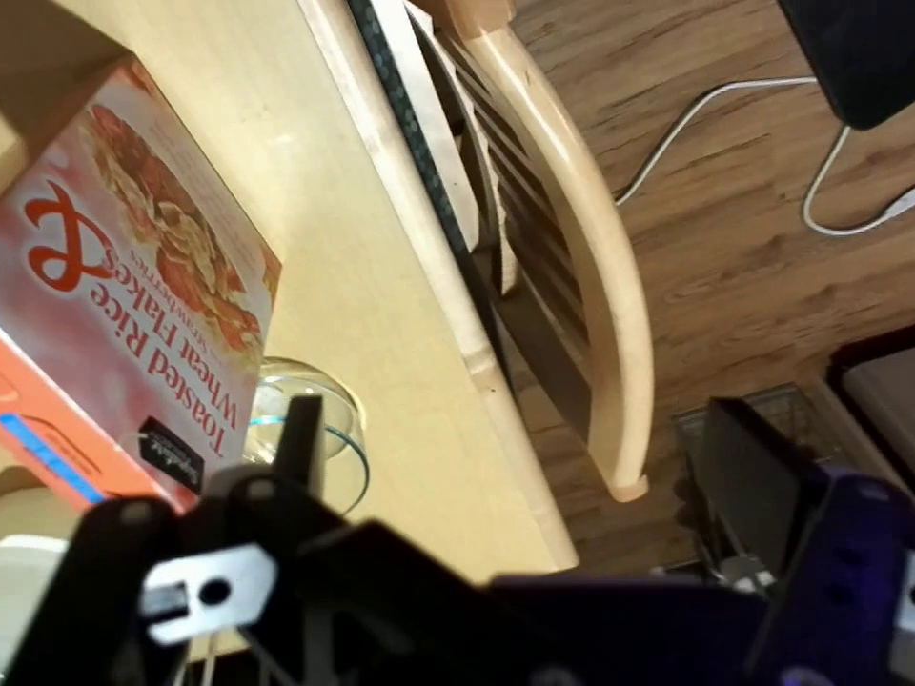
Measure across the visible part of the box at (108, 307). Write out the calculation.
Actual size ~ 18.2 cm
Opposite edges: (1, 196), (241, 445)
Size in the image = sqrt((241 - 1)**2 + (445 - 196)**2) = 346 px
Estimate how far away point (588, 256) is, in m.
0.471
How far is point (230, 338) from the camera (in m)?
0.444
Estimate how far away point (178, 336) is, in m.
0.385
